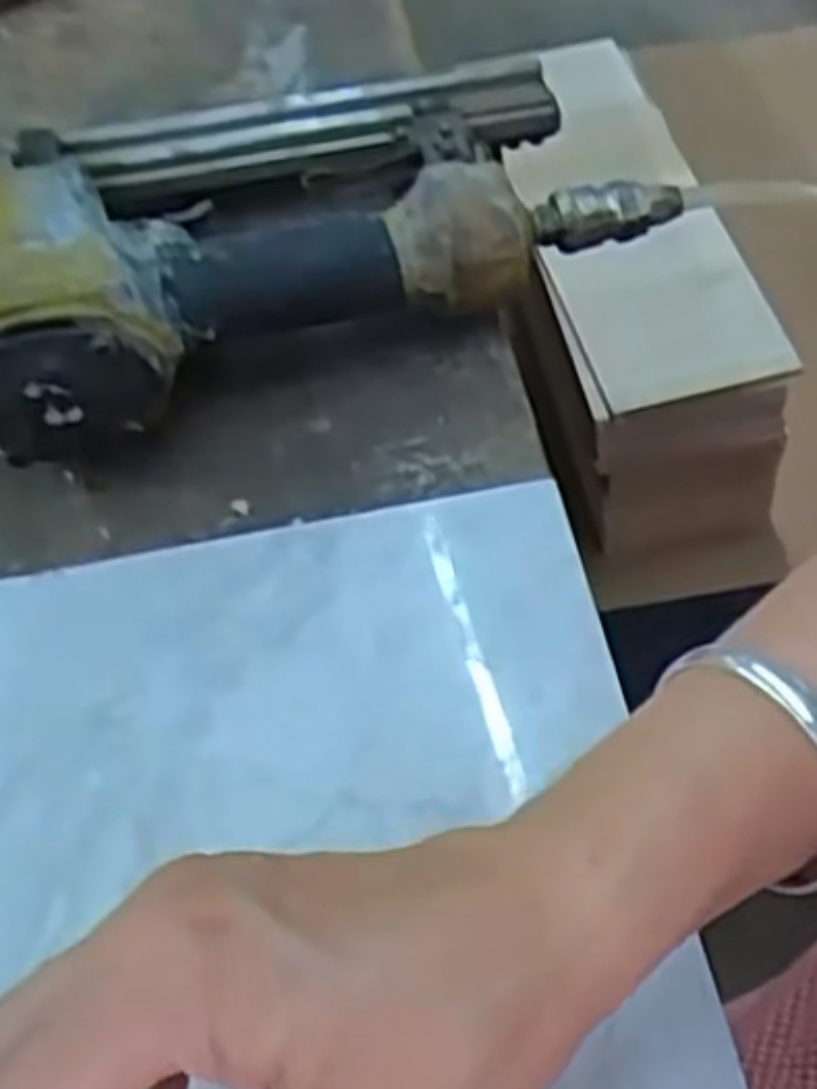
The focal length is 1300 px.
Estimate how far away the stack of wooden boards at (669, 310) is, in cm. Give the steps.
Opposite edges: (553, 48), (729, 576)
Actual size ~ 32.2 cm
Apparent size = sqrt((729 - 553)**2 + (576 - 48)**2) = 557 px
Depth = focal length * actual size / apparent size = 1300 * 32.2 / 557 = 75.2 cm
